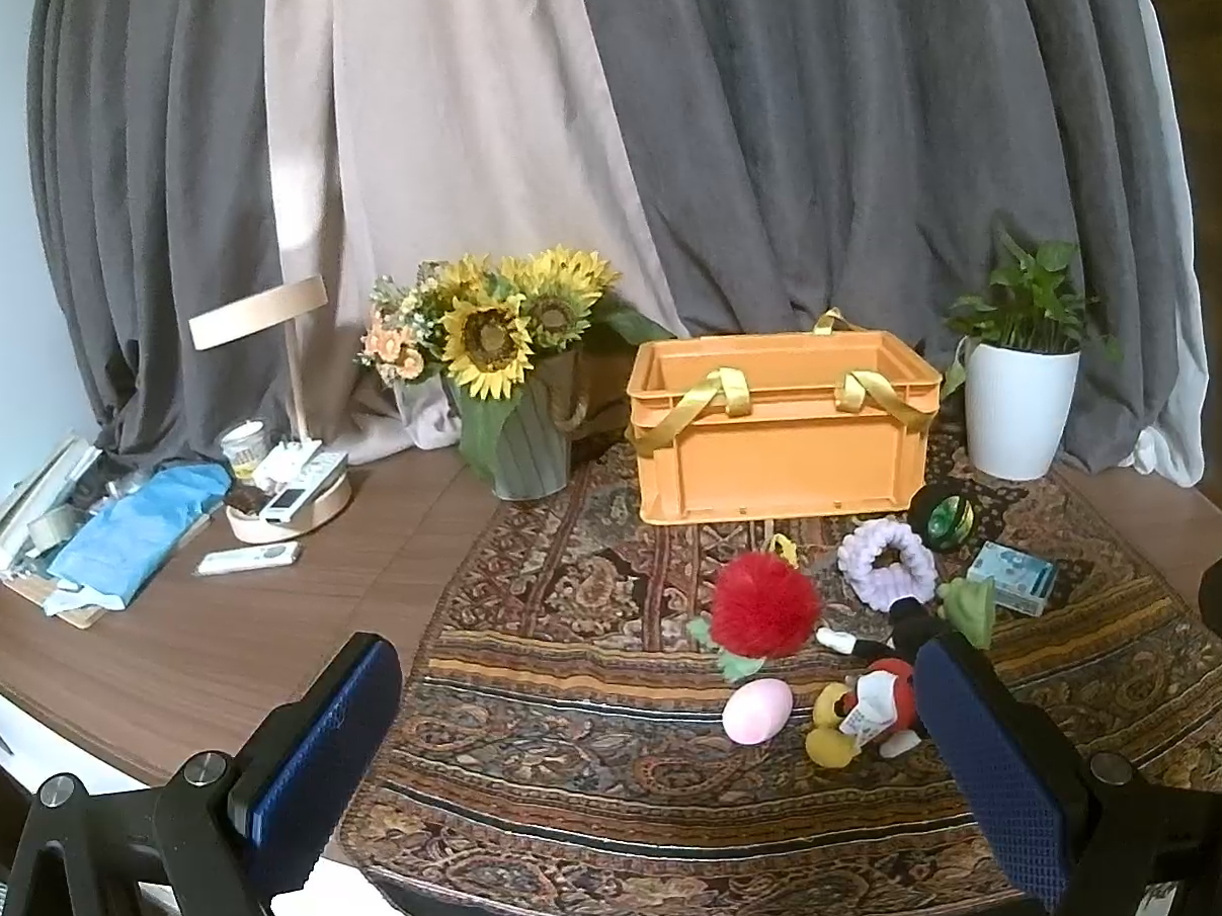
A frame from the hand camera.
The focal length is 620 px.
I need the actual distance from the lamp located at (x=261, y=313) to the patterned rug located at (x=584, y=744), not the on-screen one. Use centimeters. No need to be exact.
54 cm.
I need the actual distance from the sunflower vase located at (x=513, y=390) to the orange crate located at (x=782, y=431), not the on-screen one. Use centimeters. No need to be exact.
25 cm.
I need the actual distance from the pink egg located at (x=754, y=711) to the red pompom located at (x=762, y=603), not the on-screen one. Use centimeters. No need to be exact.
8 cm.
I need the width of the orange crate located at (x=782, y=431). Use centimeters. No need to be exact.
29 cm.
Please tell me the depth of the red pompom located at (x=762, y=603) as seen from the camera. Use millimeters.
412 mm.
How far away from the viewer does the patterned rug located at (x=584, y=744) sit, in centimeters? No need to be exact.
38 cm.
